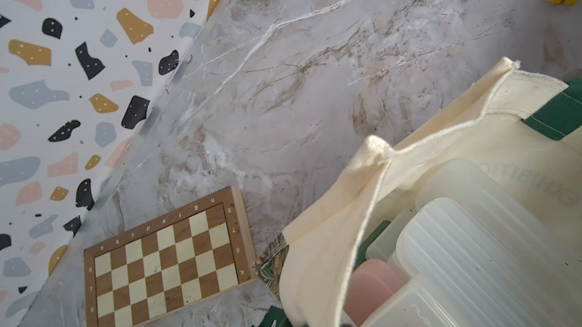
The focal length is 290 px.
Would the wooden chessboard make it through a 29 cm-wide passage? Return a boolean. True
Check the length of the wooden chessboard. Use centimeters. Approx. 23.7 cm.
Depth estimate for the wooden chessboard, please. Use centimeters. Approx. 37.5 cm.
